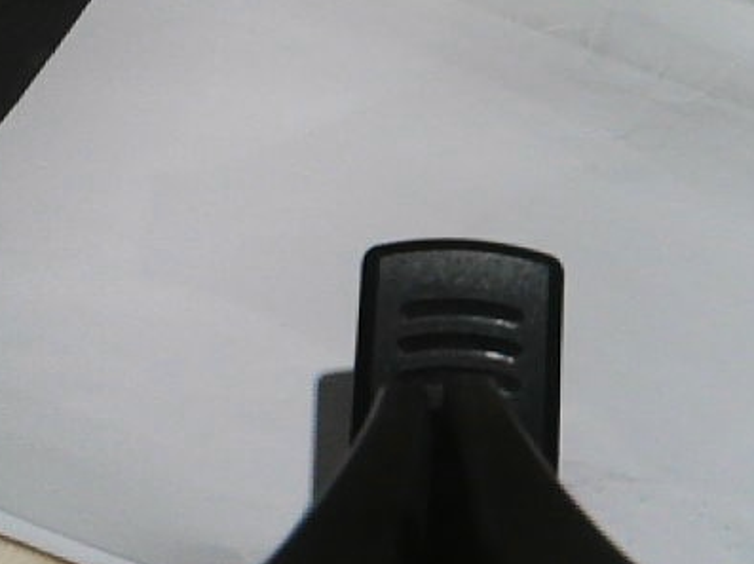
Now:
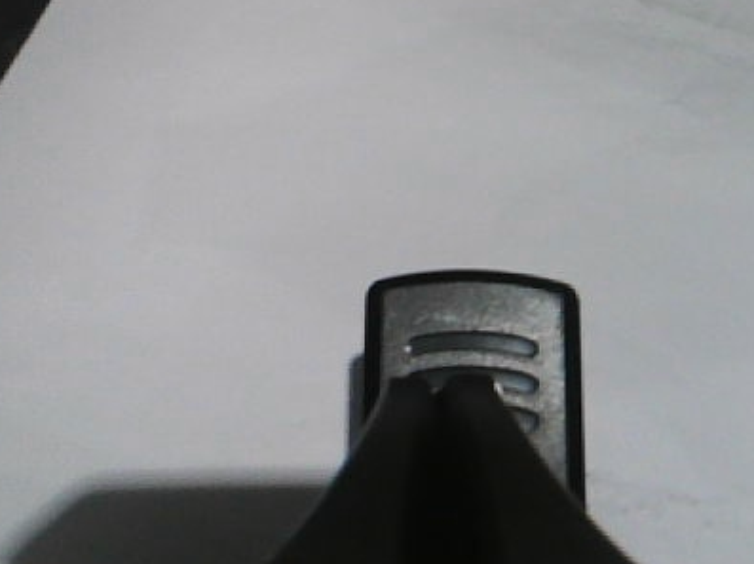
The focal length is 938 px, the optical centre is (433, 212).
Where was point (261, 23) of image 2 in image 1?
[261, 54]
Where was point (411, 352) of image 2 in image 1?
[405, 316]
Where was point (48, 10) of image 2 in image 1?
[70, 33]
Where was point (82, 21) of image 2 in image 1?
[100, 45]
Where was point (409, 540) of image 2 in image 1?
on the gripper
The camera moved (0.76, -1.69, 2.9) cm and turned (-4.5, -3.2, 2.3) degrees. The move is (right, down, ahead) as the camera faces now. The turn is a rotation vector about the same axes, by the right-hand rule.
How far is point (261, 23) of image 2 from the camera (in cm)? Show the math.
Match in image 1: (261, 54)
Lens distortion: small
Corrected for the turn = (261, 54) rotated by (4.5, 3.2, -2.3) degrees = (305, -15)
Parallax in x = 305 - 261 = 44 px
Pixels from centre = 305 - 433 = -128 px
Depth = (focal length · move right - pixels from centre · move ahead) / parallax = (938 · 0.76 - (-128) · 2.9) / 44 = (712.88 - (-371.2)) / 44 = 1084.08 / 44 = 24.6 cm
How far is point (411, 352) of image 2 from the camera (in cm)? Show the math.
Match in image 1: (405, 316)
Lens distortion: small
Corrected for the turn = (405, 316) rotated by (4.5, 3.2, -2.3) degrees = (460, 242)
Parallax in y = 242 - 352 = -110 px
Pixels from centre = 242 - 212 = 30 px
Depth = (focal length · move down - pixels from centre · move ahead) / parallax = (938 · (-1.69) - 30 · 2.9) / (-110) = (-1585.22 - 87) / (-110) = -1672.22 / (-110) = 15.2 cm
